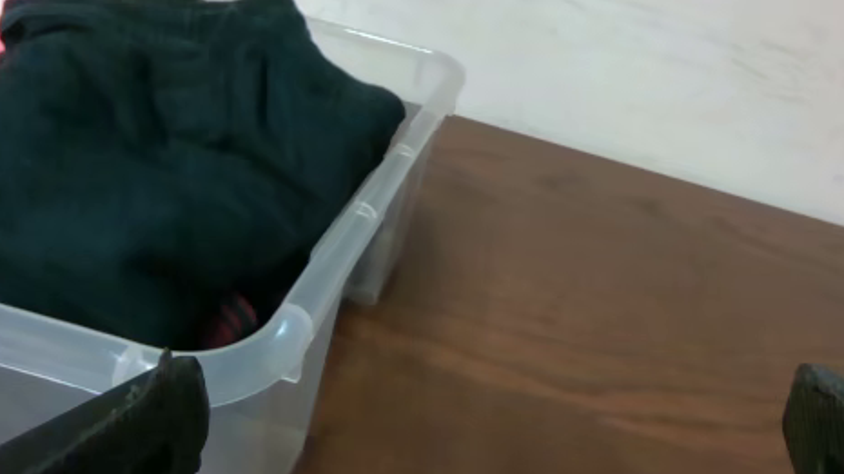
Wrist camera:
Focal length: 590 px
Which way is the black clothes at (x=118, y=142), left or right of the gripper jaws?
left
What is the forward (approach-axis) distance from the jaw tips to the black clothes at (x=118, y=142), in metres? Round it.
0.13 m
